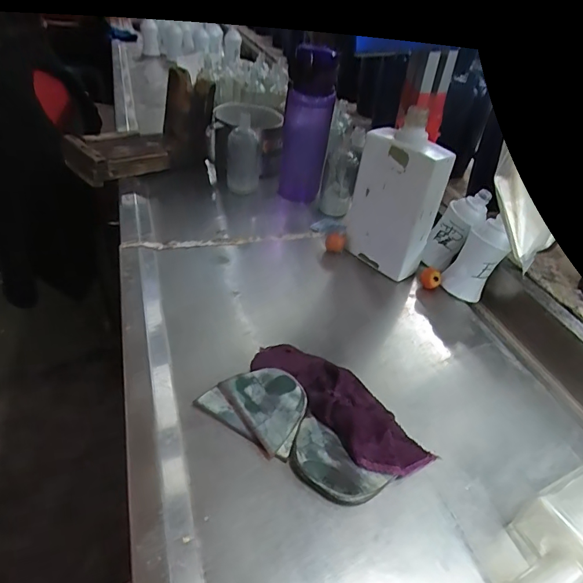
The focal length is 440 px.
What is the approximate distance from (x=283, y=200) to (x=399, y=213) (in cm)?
23.6

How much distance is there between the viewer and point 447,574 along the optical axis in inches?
12.44

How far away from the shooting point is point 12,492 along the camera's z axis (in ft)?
2.898

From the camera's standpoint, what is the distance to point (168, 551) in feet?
0.986

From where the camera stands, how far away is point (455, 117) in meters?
0.769

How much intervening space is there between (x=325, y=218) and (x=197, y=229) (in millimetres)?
216

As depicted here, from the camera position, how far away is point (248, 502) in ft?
1.113

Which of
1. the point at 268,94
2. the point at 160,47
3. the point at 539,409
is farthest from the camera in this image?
the point at 160,47

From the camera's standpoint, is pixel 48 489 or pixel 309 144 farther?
pixel 48 489

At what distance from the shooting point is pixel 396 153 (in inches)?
21.11

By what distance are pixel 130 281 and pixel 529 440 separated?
1.600 feet

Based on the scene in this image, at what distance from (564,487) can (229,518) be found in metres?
0.252

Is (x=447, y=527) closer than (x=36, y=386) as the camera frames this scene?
Yes

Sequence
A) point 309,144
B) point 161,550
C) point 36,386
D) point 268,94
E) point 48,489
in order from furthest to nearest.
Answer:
point 36,386 > point 268,94 > point 48,489 > point 309,144 > point 161,550

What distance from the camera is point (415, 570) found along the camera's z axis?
315 mm

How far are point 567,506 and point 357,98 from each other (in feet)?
3.271

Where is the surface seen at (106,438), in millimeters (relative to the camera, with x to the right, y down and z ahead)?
(-424, 336, 1009)

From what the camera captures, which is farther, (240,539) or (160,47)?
(160,47)

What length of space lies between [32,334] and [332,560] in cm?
126.2

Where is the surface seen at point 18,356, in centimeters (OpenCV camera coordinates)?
(-84.6, 20.2, 136.4)

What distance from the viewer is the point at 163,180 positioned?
76.5cm

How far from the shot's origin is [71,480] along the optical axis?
0.907 meters

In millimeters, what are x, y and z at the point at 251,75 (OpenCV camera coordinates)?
(-95, -507, 1034)
